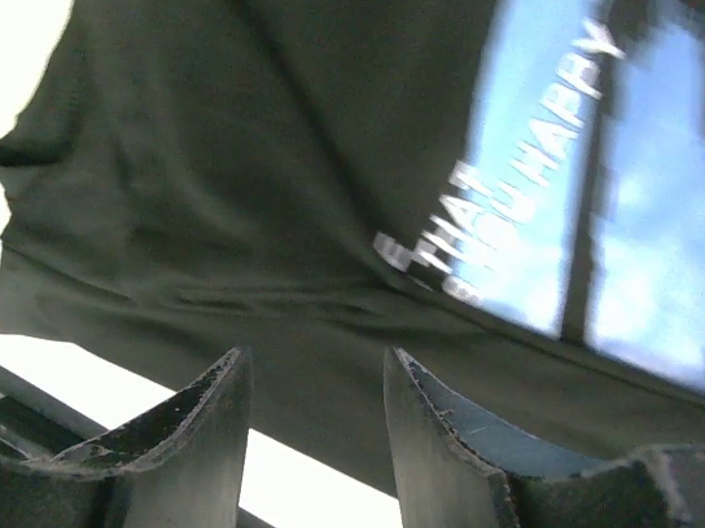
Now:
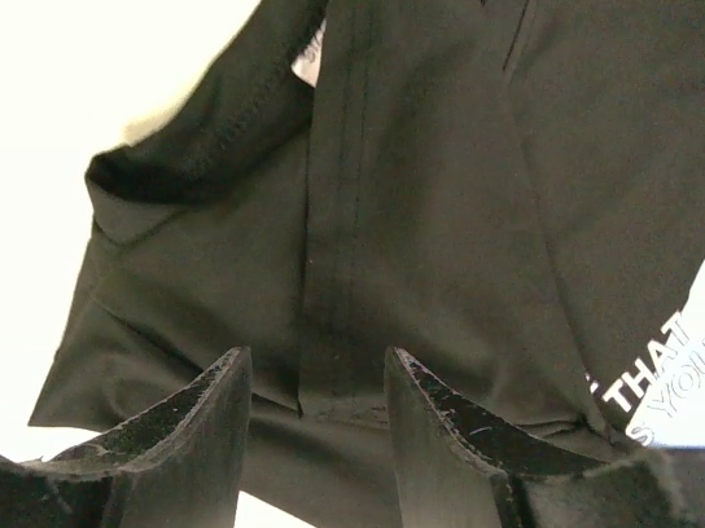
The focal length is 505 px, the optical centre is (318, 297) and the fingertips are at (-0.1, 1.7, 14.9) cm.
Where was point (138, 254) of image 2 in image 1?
[24, 204]
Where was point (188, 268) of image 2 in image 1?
[57, 209]
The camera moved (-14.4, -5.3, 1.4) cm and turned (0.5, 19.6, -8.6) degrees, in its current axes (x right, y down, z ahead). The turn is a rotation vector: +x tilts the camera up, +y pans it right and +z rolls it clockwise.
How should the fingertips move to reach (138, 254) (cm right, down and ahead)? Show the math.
Same point in image 1: (24, 204)
Lens distortion: small
Corrected for the turn = (24, 204) rotated by (-0.5, -19.6, 8.6) degrees = (-251, 106)
Shift in x = -251 - 138 = -389 px
Pixels from centre = -251 - 318 = -569 px
Depth = (focal length * move right - pixels from centre * move ahead) / shift = (505 * (-14.4) - (-569) * 1.4) / (-389) = (-7272 - (-796.6)) / (-389) = -6475.4 / (-389) = 16.6 cm
Right of the camera = (x - centre x) * depth / focal length = (138 - 318) * 16.6 / 505 = -5.9 cm
Down from the camera = (y - centre y) * depth / focal length = (254 - 297) * 16.6 / 505 = -1.4 cm
From the fingertips = (right, down, depth) - fingertips = (-5.9, -1.4, 16.6) - (-0.1, 1.7, 14.9) = (-5.8, -3.1, 1.7) cm
Between the fingers? no
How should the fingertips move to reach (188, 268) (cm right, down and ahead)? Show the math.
Same point in image 1: (57, 209)
Lens distortion: small
Corrected for the turn = (57, 209) rotated by (-0.5, -19.6, 8.6) degrees = (-197, 124)
Shift in x = -197 - 188 = -385 px
Pixels from centre = -197 - 318 = -515 px
Depth = (focal length * move right - pixels from centre * move ahead) / shift = (505 * (-14.4) - (-515) * 1.4) / (-385) = (-7272 - (-721)) / (-385) = -6551 / (-385) = 17.0 cm
Right of the camera = (x - centre x) * depth / focal length = (188 - 318) * 17.0 / 505 = -4.4 cm
Down from the camera = (y - centre y) * depth / focal length = (268 - 297) * 17.0 / 505 = -1.0 cm
From the fingertips = (right, down, depth) - fingertips = (-4.4, -1.0, 17.0) - (-0.1, 1.7, 14.9) = (-4.3, -2.7, 2.1) cm
Between the fingers? no
